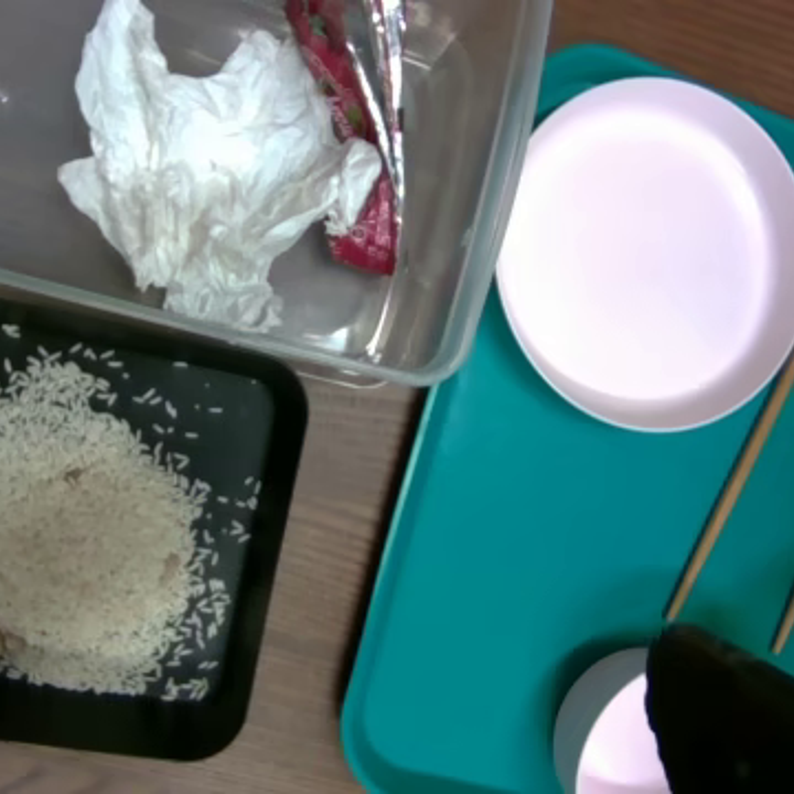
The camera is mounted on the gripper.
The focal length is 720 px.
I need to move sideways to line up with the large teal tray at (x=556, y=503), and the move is 13 centimeters right.
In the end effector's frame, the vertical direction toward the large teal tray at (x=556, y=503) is down.
